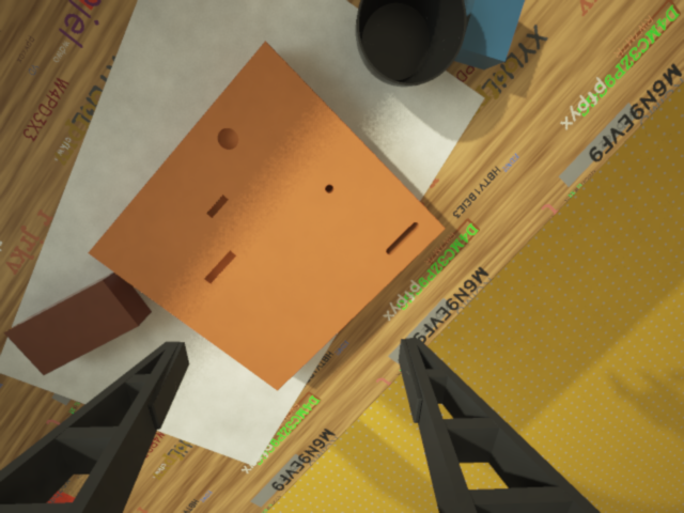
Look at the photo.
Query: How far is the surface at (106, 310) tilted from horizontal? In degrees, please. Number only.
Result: 0
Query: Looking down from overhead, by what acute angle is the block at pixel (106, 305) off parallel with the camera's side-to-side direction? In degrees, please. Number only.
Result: 27
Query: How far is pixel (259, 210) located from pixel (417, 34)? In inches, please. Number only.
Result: 6
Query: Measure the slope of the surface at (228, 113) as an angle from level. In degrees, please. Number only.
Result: 0
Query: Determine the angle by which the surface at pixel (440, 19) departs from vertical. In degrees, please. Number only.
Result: 13
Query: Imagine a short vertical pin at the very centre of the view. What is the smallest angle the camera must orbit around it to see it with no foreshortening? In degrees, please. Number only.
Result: 72
